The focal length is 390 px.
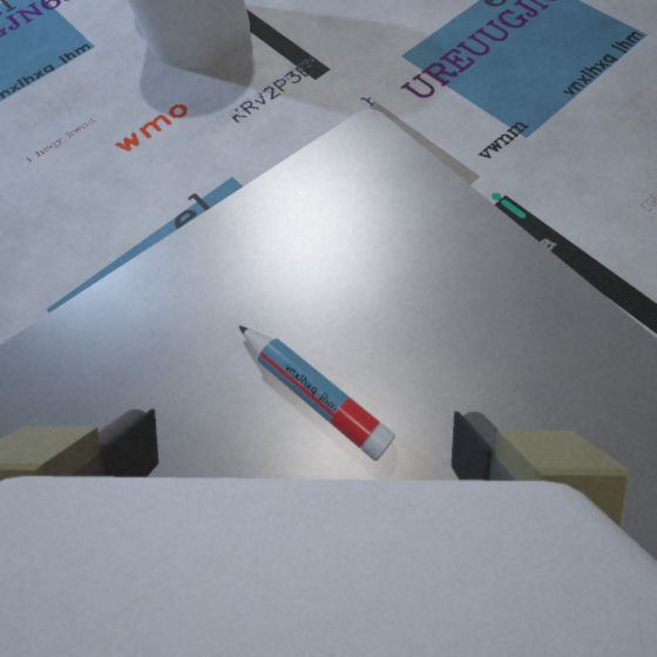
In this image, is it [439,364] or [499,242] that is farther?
[499,242]

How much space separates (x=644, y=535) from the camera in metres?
0.186

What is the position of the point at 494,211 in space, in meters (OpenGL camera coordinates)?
(0.109, 0.077, -0.254)

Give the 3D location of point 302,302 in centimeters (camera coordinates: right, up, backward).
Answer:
(-1.6, 1.6, -23.9)

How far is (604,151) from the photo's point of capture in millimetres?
268

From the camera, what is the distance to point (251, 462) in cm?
20.7

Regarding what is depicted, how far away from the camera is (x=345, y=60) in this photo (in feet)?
1.028

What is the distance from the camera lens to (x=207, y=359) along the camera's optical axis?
22.9cm

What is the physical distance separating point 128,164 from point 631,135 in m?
0.362

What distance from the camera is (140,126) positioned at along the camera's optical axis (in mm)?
299

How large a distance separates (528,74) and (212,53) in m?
0.249

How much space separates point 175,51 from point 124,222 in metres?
0.153

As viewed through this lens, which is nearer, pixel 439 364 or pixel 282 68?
pixel 439 364

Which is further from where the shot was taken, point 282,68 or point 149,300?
point 282,68

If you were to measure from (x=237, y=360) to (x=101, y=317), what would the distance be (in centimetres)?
9.4

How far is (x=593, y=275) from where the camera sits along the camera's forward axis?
0.773ft

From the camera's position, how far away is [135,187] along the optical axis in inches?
10.96
